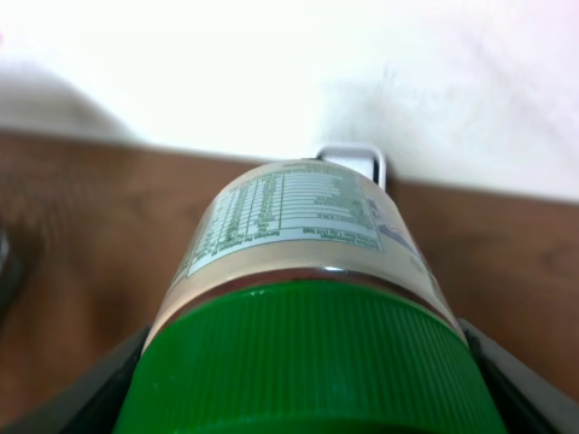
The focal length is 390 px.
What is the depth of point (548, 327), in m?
0.42
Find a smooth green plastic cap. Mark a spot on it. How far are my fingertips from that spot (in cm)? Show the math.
Where the fingertips would meet: pixel (298, 359), depth ≈ 9.5 cm
Smooth green plastic cap: pixel (304, 356), depth ≈ 5.3 cm
Ahead = object depth - fingertip depth = 5.3 - 9.5 = -4.2 cm
Right of the fingertips ≈ 0.1 cm
Down from the fingertips ≈ -1.6 cm
Distance = √(ahead² + right² + down²) = √((-4.2)² + 0.1² + (-1.6)²) = 4.5 cm
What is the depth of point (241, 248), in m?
0.07
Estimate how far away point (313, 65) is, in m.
0.42
